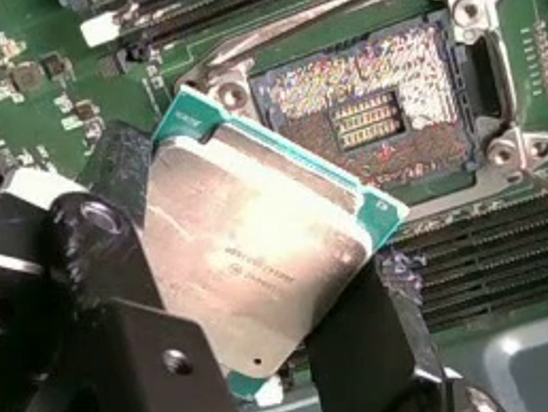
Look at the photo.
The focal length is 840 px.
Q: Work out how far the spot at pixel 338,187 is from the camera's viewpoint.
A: 147 millimeters
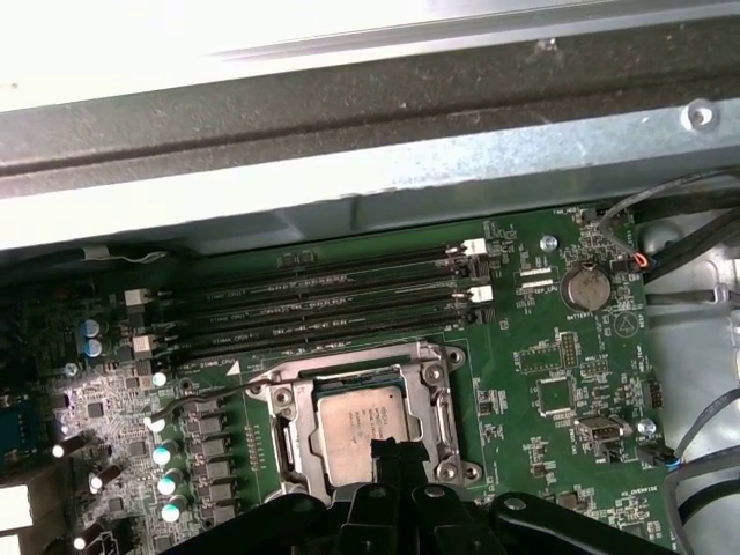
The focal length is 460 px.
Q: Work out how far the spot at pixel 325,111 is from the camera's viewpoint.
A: 63 millimeters
